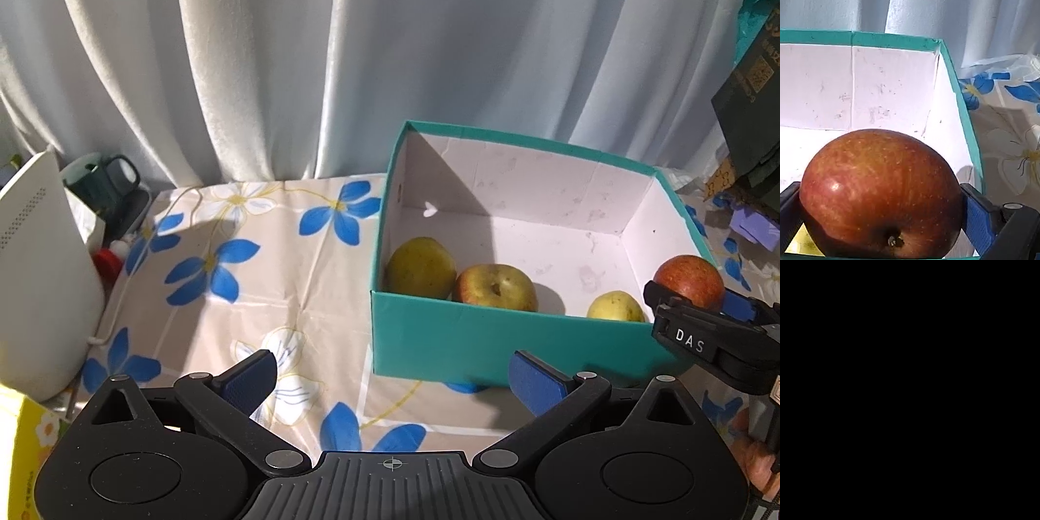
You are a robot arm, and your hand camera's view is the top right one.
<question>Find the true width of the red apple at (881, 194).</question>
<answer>58 millimetres.</answer>
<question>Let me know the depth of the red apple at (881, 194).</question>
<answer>106 millimetres.</answer>
